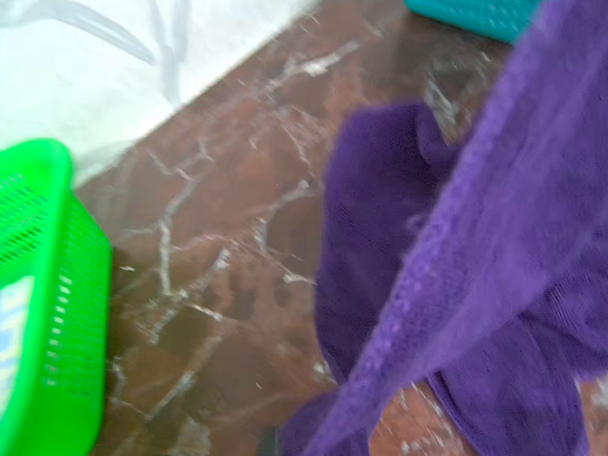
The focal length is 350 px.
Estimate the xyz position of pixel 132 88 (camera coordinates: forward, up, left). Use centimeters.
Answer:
(42.7, 15.7, 20.9)

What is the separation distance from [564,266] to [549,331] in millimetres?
34

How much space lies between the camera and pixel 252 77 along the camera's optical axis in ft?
1.40

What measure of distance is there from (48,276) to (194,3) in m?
0.36

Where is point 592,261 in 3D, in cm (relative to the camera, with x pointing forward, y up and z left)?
(20.4, -1.8, -16.0)

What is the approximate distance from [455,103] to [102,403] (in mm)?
367

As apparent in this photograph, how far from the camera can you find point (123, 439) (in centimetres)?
23.4

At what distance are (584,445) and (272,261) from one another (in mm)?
209

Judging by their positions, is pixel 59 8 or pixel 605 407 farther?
pixel 59 8

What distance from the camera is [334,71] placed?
0.39 meters

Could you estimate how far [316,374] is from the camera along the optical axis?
22.6cm

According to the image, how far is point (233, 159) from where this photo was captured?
0.36 meters

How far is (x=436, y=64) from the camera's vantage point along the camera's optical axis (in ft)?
1.16

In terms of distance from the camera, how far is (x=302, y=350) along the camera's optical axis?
237mm

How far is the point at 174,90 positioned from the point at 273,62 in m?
0.14

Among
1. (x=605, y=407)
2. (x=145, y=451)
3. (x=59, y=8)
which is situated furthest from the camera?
(x=59, y=8)

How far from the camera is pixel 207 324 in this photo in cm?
26.6

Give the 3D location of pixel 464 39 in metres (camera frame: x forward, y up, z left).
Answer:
(0.361, 0.170, -0.155)

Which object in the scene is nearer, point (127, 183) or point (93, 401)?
point (93, 401)

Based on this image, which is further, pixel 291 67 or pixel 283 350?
pixel 291 67

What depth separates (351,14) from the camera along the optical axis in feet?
1.43

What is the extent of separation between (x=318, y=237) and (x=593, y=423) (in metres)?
0.19

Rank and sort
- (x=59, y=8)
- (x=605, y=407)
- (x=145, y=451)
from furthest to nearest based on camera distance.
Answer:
(x=59, y=8) > (x=145, y=451) > (x=605, y=407)
